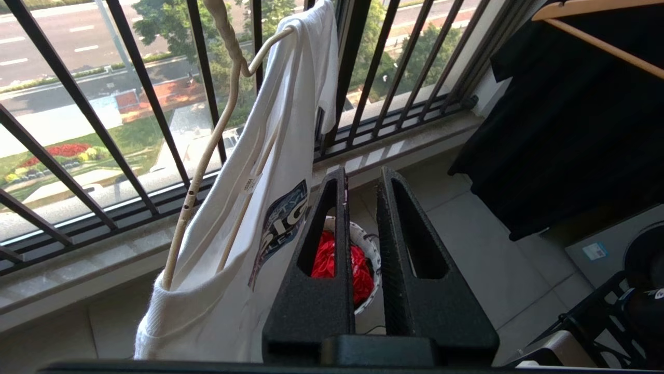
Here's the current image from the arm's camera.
Question: Identify the one closer to the camera: the surface at x=193, y=51 or the surface at x=360, y=136.
[A] the surface at x=193, y=51 [B] the surface at x=360, y=136
Answer: A

Question: What's the camera's distance to the surface at x=5, y=178?
[A] 32 cm [B] 69 cm
Answer: B

Question: how far is it the surface at x=193, y=51 to the surface at x=4, y=223
[A] 63 cm [B] 29 cm
Answer: A

Question: How far into the scene is the surface at x=525, y=56, counting from the camera?
[A] 9 cm [B] 38 cm [C] 18 cm [D] 79 cm
Answer: D

Question: Estimate the camera's range to the surface at x=539, y=67.
[A] 129 cm [B] 78 cm
Answer: B

Question: How far into the scene is the surface at x=429, y=114, counting from the camera?
[A] 382 cm [B] 630 cm [C] 141 cm [D] 232 cm
Answer: C

